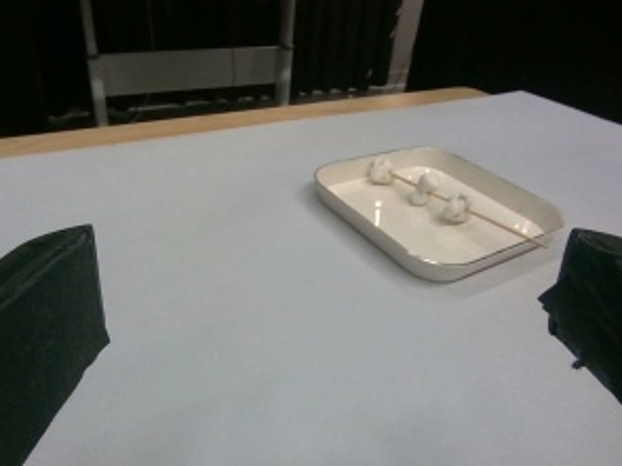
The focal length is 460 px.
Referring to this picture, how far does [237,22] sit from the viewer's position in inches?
72.35

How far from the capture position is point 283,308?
26.3cm

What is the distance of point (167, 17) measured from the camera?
171.3cm

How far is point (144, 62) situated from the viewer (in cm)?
163.0

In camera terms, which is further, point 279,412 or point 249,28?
point 249,28

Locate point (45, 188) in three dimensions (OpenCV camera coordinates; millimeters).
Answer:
(-208, -35, 344)

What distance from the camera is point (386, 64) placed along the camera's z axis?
2.531 metres

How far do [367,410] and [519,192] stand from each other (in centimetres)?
24.4

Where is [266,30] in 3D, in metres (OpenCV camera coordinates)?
(-0.189, -0.855, 1.906)

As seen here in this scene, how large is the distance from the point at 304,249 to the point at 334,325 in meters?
0.072

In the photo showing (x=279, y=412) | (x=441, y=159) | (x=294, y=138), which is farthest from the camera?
(x=294, y=138)

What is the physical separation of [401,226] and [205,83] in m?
1.610

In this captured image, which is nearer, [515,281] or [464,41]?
[515,281]

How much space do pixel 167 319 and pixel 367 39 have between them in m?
2.361

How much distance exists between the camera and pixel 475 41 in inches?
47.79

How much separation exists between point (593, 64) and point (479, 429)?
98.3 centimetres

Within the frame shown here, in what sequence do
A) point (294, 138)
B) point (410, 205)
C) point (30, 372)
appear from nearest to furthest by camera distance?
point (30, 372)
point (410, 205)
point (294, 138)

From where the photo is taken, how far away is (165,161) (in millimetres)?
403

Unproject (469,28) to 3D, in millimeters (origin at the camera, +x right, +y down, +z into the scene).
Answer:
(417, -543, 1227)

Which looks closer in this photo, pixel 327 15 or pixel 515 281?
pixel 515 281

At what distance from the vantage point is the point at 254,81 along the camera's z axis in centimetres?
186.1

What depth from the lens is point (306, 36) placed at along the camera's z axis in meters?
2.177

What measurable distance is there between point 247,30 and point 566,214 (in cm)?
176.4
